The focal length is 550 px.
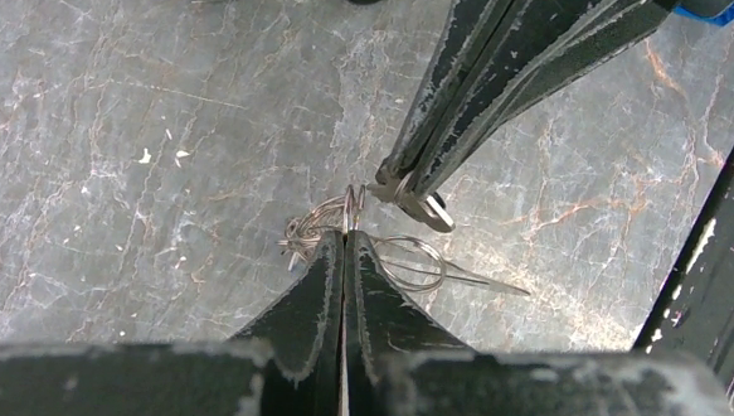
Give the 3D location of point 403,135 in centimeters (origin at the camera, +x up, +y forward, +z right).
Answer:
(1.7, 12.4, 0.8)

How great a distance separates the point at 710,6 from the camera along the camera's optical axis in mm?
131

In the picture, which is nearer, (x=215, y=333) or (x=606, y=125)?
(x=215, y=333)

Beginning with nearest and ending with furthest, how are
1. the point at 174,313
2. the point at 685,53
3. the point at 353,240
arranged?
the point at 353,240
the point at 174,313
the point at 685,53

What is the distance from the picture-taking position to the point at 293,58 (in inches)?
15.41

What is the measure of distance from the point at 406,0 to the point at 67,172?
0.27 metres

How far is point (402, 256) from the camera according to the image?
0.38 m

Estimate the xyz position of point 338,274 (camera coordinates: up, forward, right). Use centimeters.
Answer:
(-1.3, 11.2, -0.6)

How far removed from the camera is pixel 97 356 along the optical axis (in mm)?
34

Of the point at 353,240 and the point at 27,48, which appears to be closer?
the point at 353,240

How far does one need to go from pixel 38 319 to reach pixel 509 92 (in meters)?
0.36

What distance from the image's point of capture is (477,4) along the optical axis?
101 millimetres

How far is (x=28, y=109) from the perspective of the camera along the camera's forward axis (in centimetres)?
37.2

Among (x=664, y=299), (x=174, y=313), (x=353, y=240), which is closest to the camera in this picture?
(x=353, y=240)

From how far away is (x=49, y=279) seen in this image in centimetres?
35.7

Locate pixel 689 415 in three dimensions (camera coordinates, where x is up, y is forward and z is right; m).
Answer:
(-0.012, 0.032, 0.019)

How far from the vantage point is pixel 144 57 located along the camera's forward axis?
0.38 meters

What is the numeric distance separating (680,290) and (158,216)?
0.36 metres

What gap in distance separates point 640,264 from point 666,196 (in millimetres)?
54

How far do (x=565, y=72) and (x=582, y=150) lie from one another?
28.3 centimetres

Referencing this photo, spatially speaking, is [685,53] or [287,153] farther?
[685,53]

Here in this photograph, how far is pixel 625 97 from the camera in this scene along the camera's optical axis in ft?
1.33
